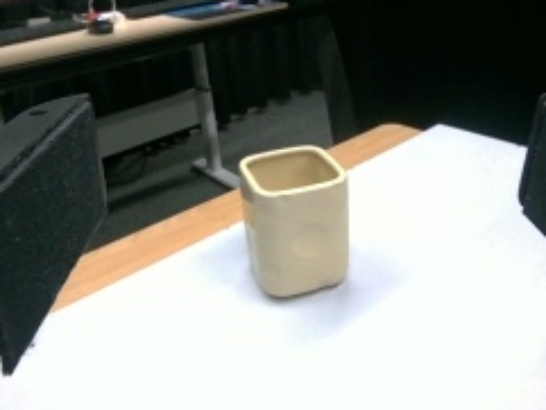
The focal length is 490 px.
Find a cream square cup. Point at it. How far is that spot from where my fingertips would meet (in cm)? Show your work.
Where the fingertips would meet: pixel (320, 147), depth ≈ 11.2 cm
Cream square cup: pixel (295, 191), depth ≈ 38.6 cm
Forward = object depth - fingertip depth = 38.6 - 11.2 = 27.4 cm
Right of the fingertips ≈ 0.5 cm
Down from the fingertips ≈ 3.9 cm
Total distance = √(forward² + right² + down²) = √(27.4² + 0.5² + 3.9²) = 27.7 cm
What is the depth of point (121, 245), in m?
0.56
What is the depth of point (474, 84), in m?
1.48
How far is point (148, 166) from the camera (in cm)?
227.6
